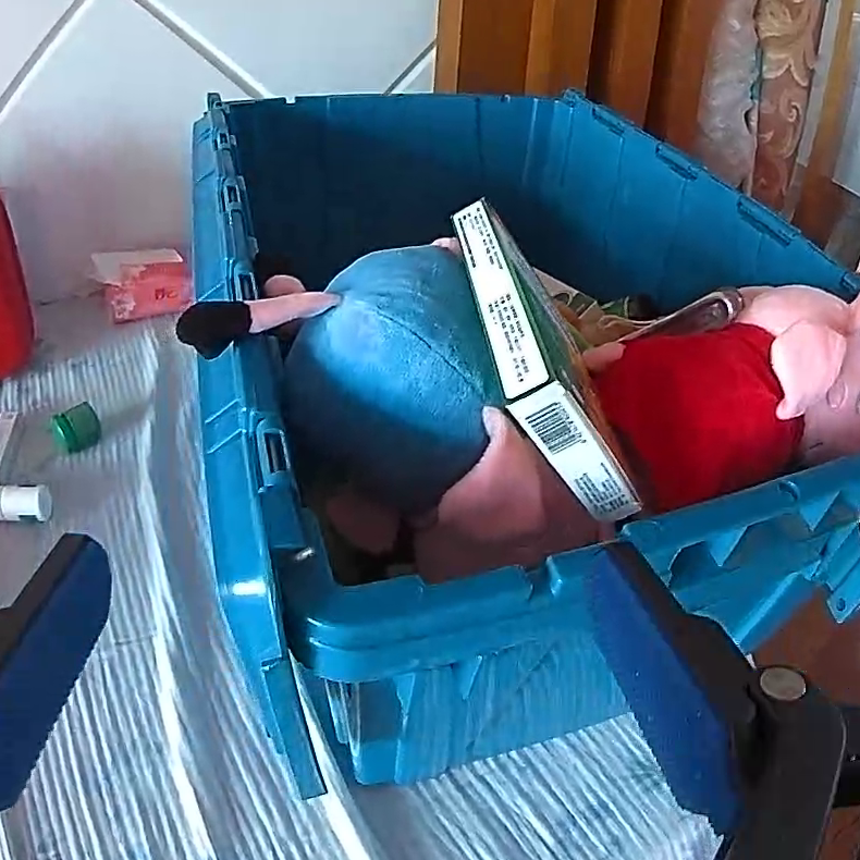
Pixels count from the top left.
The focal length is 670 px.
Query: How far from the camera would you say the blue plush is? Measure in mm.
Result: 251
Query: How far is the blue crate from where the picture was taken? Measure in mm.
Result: 667
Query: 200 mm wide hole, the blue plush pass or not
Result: Yep
